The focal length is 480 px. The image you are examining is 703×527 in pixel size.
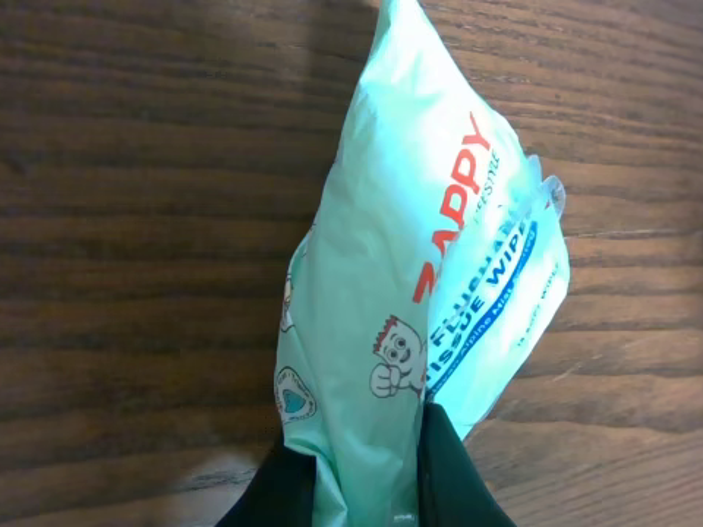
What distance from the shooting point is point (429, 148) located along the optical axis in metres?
0.09

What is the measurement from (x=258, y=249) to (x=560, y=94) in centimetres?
10.1

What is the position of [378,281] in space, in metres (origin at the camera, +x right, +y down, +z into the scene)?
(0.005, 0.003, 0.084)

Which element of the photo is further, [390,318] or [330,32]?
[330,32]

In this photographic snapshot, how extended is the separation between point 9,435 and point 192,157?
0.07m

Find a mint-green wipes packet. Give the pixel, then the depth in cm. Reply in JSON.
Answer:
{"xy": [410, 293], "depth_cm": 8.3}

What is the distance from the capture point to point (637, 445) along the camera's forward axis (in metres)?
0.15

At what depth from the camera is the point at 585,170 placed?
5.65 inches

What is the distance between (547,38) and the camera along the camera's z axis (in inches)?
5.40

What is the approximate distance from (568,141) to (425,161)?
74mm

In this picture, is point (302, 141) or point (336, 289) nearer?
point (336, 289)

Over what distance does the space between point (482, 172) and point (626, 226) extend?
8.1cm

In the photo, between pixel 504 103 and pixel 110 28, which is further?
pixel 504 103

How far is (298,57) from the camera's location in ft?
0.37

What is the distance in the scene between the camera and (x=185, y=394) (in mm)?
104

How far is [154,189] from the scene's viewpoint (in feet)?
0.33

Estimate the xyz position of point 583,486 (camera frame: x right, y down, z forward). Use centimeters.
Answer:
(7.4, 7.1, 14.7)

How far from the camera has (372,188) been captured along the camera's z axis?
0.285ft
